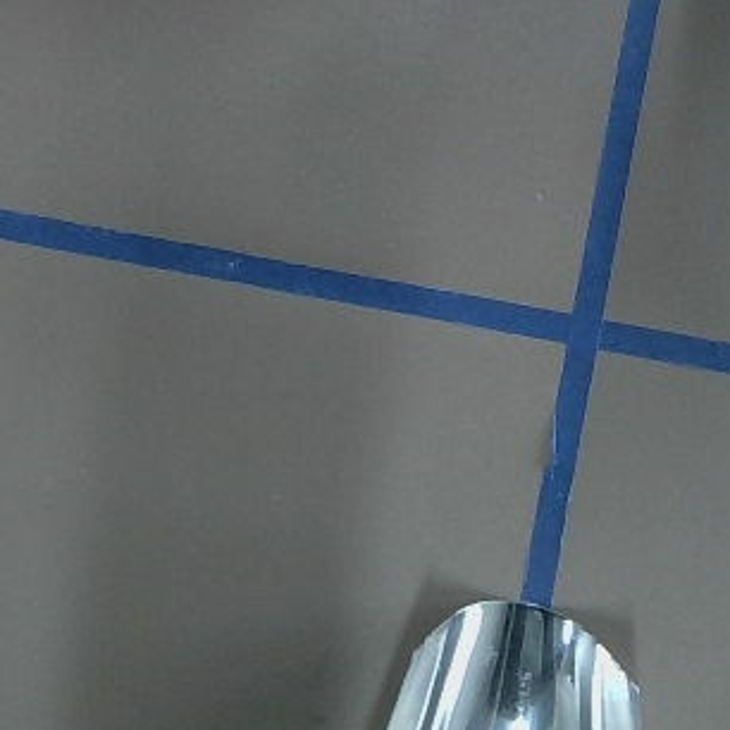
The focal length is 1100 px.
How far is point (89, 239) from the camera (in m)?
0.368
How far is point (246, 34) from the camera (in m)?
0.372
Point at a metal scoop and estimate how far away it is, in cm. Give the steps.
Position in the image: (516, 719)
Endpoints: (394, 708), (638, 708)
Size in pixels = 638 - 394 = 244 px
Actual size ~ 7.6 cm
Depth = focal length * actual size / size in pixels = 1100 * 7.6 / 244 = 34.3 cm
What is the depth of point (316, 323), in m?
0.365
